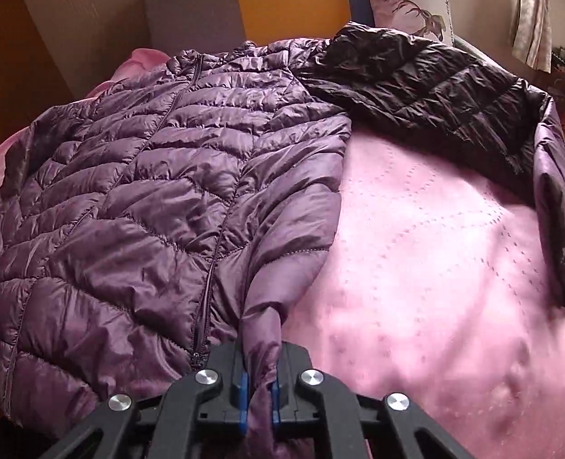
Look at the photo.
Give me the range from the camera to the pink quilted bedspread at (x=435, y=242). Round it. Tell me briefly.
Around 16 cm.
